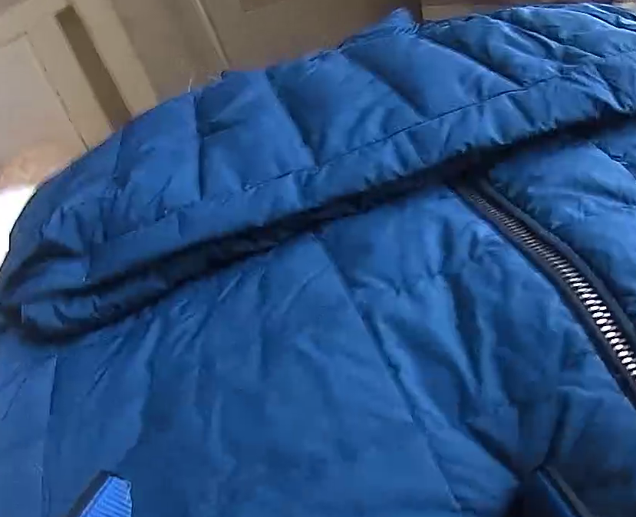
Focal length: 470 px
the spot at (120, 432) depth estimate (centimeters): 16.0
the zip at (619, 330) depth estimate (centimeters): 11.8
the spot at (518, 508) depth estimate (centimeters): 10.0
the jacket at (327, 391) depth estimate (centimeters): 14.5
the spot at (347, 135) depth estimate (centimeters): 21.6
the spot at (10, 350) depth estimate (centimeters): 21.2
